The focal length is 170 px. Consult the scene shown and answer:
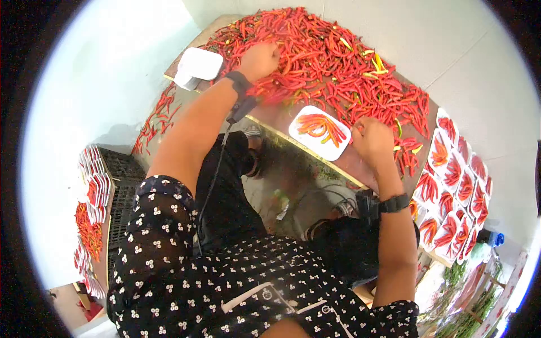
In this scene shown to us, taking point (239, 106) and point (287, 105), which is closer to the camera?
point (239, 106)

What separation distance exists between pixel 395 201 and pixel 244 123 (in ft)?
2.15

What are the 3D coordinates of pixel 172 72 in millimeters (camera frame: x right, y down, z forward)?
(-450, -422, 479)

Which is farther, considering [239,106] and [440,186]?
[440,186]

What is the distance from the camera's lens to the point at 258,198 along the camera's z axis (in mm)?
691

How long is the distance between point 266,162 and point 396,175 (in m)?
0.51

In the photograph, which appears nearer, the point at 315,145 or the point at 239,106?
the point at 239,106

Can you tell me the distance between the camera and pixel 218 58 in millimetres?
415

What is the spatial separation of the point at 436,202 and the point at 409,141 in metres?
0.22

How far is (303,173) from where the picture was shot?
2.227 feet

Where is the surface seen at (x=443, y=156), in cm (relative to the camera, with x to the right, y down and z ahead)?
(49.1, -7.2, 36.9)

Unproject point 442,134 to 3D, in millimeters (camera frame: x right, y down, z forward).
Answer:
(486, -137, 357)

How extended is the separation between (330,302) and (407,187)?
0.34 meters

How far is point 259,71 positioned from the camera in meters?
0.29

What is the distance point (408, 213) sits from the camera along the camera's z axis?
0.809 feet

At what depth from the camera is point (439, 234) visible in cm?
37.6

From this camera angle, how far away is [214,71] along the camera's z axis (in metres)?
0.42

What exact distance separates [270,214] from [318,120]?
0.43m

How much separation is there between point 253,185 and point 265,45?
0.52 metres

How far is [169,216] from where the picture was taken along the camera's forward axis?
0.482ft

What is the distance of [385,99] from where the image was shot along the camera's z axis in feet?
1.23
